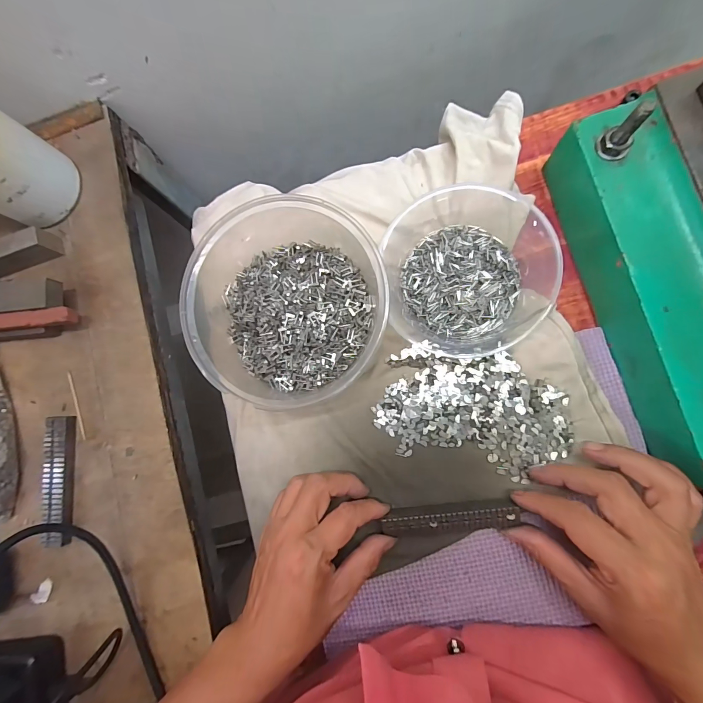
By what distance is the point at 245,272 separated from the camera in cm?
27.3

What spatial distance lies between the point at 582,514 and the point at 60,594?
1.262 feet

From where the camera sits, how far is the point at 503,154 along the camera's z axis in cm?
27.2

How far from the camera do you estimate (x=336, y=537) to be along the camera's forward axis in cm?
22.8

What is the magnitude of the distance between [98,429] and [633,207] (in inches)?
16.71

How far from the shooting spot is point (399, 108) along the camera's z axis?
1.377ft

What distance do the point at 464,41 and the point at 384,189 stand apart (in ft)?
0.71

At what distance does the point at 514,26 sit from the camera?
363mm

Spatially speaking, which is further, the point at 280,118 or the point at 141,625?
the point at 280,118

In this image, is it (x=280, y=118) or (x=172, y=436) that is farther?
(x=280, y=118)

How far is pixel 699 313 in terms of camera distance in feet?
0.71

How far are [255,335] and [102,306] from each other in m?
0.15

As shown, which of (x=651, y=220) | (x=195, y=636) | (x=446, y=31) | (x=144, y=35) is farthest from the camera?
(x=446, y=31)

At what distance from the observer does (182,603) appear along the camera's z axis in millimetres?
262

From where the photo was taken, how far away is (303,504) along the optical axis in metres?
0.24

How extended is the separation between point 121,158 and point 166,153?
77 millimetres

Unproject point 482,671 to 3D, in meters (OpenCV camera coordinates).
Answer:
(0.074, 0.183, 0.201)

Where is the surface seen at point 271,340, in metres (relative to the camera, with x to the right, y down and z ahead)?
(-0.057, -0.008, 0.251)

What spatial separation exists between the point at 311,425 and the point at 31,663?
254mm

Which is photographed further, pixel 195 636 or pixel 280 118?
pixel 280 118

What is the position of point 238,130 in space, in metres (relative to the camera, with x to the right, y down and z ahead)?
(-0.130, -0.254, 0.405)

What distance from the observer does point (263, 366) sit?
251 mm

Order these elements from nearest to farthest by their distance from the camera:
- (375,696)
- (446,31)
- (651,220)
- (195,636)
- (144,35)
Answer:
(375,696)
(651,220)
(195,636)
(144,35)
(446,31)
